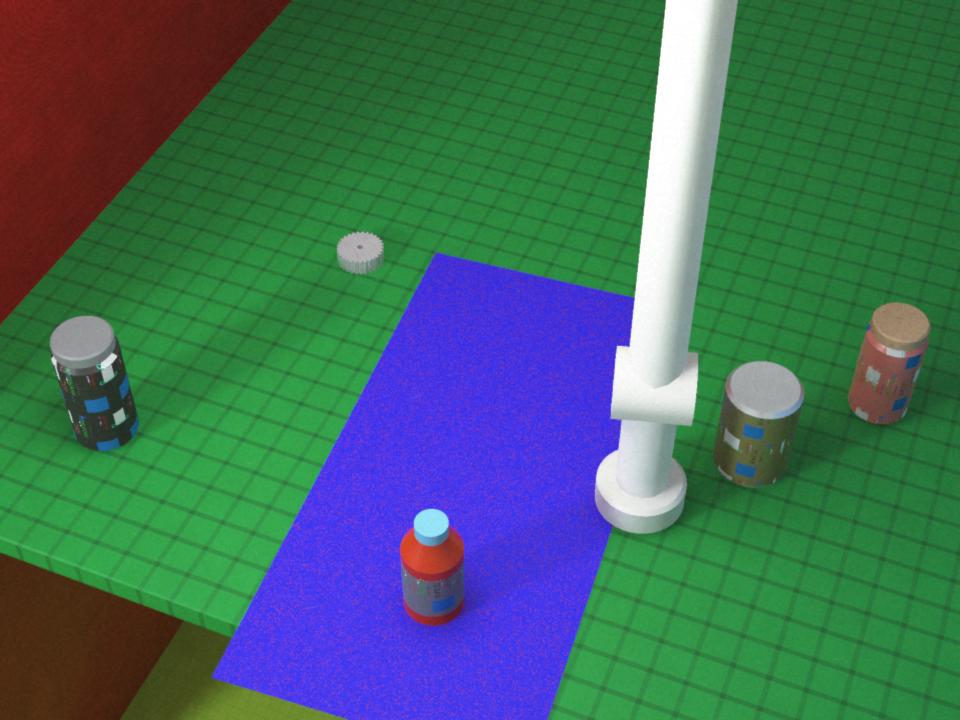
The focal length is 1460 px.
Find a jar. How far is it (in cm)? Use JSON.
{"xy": [889, 363], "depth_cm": 142.0}
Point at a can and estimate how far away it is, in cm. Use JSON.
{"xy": [757, 423], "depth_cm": 136.1}
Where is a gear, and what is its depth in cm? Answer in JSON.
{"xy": [360, 253], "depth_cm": 164.0}
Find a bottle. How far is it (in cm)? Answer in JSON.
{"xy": [432, 569], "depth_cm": 126.1}
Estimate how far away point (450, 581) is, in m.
1.279
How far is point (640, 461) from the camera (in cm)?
134.0
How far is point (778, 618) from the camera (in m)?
1.328
